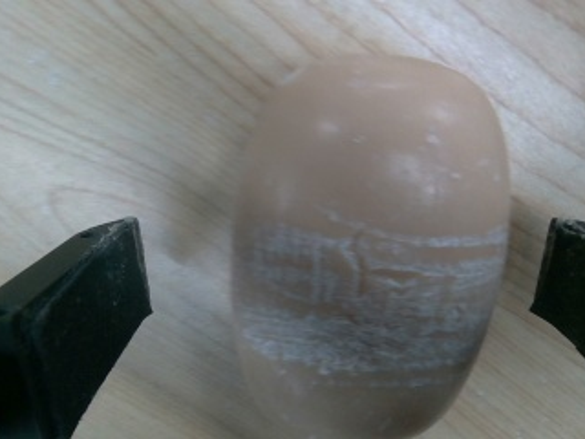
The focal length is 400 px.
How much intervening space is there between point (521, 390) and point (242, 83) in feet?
0.376

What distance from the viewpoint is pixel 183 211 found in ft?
0.339

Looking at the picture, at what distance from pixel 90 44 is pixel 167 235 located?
47mm

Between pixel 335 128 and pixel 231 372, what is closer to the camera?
pixel 335 128

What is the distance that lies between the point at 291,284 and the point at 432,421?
4.1cm

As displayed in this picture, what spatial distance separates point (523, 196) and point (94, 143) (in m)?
0.106

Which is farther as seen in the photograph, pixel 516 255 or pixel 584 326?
pixel 516 255

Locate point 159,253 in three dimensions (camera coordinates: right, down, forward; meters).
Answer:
(-0.035, 0.009, 0.108)

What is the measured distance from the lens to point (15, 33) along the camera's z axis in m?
0.093

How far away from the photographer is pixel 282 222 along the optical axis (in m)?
0.069

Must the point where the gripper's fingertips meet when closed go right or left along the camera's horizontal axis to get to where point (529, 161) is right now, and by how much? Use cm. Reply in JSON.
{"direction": "right", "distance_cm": 4.0}

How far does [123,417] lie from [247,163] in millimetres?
99

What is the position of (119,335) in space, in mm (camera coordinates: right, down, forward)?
(-34, 23, 80)

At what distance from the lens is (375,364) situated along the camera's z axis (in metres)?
0.074

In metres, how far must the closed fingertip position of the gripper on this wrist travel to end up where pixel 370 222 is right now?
0.047

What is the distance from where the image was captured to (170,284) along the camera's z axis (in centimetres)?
11.1

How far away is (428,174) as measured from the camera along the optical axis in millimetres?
65

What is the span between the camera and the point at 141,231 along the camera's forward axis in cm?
10.6

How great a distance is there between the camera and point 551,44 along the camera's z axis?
0.081 meters

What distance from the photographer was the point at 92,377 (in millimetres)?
71

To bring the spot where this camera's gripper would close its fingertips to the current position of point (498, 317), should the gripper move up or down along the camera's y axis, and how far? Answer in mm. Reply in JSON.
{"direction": "down", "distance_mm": 20}

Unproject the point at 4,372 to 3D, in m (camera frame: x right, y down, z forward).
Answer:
(-0.040, 0.021, 0.057)

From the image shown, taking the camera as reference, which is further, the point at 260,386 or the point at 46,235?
the point at 46,235

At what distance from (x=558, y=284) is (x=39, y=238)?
0.415 ft

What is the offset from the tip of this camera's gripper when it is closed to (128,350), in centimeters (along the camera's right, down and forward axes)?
(-6.4, 3.2, 0.7)
